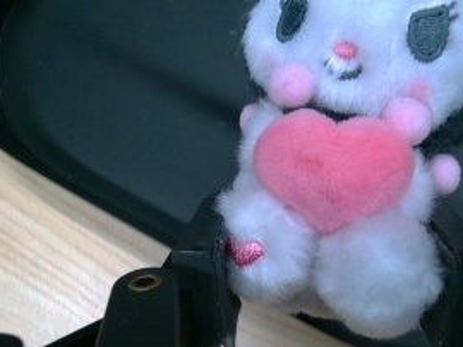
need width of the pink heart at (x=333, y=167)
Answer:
Just about 26 millimeters.
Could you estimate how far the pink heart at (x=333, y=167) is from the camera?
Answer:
I'd say 66 millimeters.
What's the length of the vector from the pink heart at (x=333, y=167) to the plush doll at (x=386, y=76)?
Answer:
approx 20 millimeters
